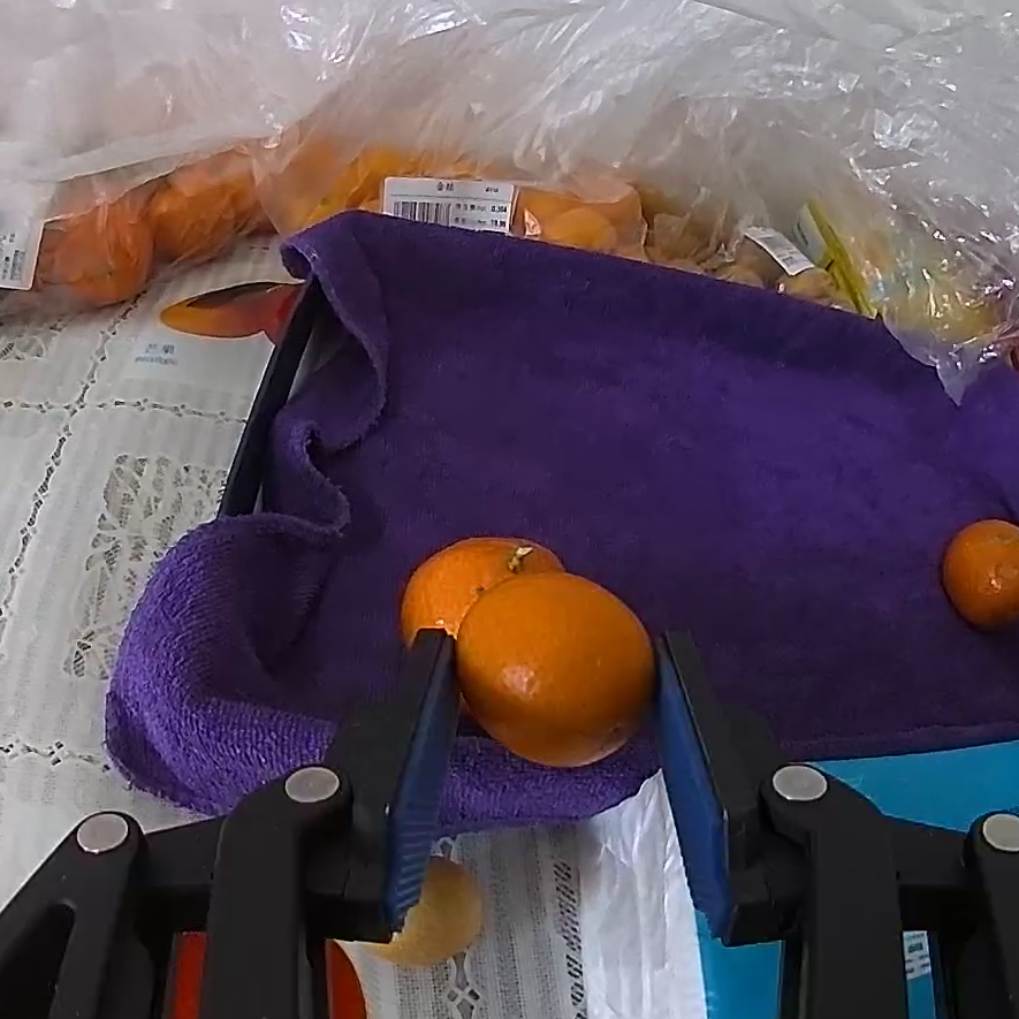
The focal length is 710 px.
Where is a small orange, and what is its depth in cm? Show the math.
Location: (439, 593)
Opposite edges: (401, 620), (531, 541)
Size in pixels = sqrt((531 - 401)^2 + (620 - 541)^2) = 152 px
True size: about 3.5 cm
Depth = focal length * true size / size in pixels = 710 * 3.5 / 152 = 16.3 cm
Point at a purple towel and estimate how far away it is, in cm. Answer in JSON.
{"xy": [739, 457], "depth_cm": 26.2}
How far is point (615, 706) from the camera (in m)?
0.10
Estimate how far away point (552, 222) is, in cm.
28.0
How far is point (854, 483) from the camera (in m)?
0.27
